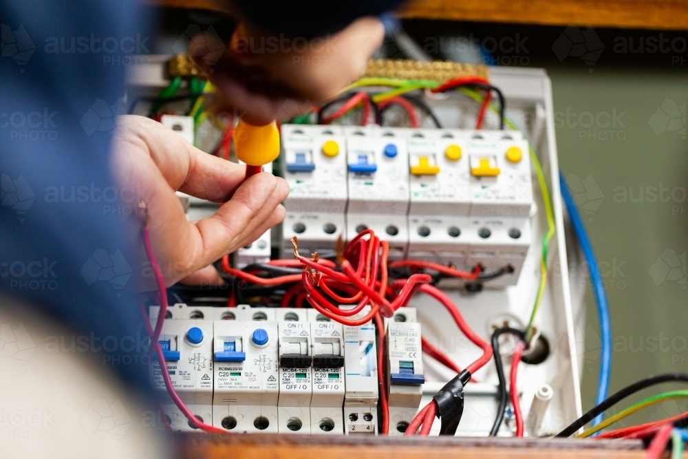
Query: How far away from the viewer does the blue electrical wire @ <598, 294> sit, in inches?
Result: 28.6 inches.
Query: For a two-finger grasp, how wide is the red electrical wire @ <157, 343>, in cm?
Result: roughly 0.4 centimeters
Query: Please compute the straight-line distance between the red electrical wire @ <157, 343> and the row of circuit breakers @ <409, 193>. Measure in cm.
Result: Somewhere around 18.7 centimeters.
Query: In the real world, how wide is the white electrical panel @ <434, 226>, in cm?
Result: Probably around 27.3 centimeters.
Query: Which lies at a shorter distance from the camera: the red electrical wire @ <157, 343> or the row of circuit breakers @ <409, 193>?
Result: Pretty sure it's the red electrical wire.
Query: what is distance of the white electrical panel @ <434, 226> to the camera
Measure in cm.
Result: Close to 69.9 centimeters.
